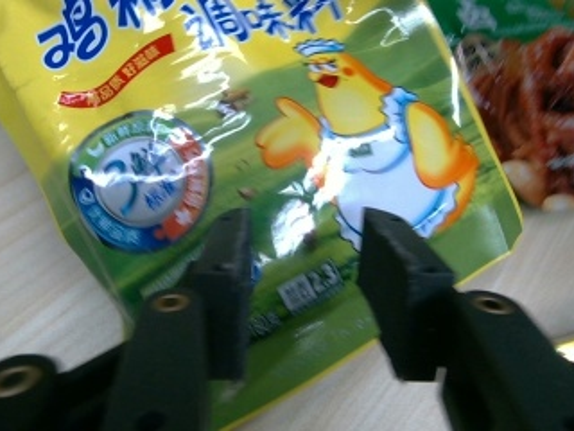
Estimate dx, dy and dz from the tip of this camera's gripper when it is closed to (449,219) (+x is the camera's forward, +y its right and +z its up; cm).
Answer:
(1.4, 4.7, 0.6)

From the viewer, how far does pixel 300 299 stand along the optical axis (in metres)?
0.106

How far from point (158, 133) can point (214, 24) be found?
0.034 m

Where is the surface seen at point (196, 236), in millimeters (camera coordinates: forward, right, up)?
(98, -23, -5)

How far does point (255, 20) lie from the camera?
11.0 centimetres

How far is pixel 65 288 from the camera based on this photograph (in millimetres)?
139

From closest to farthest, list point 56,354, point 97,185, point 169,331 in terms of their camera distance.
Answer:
point 169,331, point 97,185, point 56,354

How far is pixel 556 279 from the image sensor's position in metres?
0.169

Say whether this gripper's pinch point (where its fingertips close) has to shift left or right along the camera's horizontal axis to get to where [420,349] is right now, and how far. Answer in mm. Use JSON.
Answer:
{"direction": "right", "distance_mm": 20}

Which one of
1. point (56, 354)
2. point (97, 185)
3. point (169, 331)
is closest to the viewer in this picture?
point (169, 331)

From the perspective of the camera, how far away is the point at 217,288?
0.071 m

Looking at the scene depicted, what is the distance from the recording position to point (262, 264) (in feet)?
0.334

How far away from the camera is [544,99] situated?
0.196 m

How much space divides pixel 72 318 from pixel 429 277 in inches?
4.85

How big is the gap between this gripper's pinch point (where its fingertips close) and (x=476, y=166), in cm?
6.6

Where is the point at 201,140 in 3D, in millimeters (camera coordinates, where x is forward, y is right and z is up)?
(99, -22, 19)

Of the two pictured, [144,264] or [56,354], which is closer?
[144,264]

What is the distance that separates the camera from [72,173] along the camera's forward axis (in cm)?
9.5

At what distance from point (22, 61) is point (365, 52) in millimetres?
96

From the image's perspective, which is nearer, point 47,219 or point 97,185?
point 97,185

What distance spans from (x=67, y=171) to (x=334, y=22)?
0.289ft

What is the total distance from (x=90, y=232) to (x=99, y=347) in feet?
0.189

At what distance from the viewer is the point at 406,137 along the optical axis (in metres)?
0.120

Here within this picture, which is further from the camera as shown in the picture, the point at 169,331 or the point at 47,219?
the point at 47,219

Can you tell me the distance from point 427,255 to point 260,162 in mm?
48

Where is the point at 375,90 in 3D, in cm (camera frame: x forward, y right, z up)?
(11.7, 2.6, 3.7)

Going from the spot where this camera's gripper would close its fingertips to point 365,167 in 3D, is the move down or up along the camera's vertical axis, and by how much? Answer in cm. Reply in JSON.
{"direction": "up", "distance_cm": 2.1}
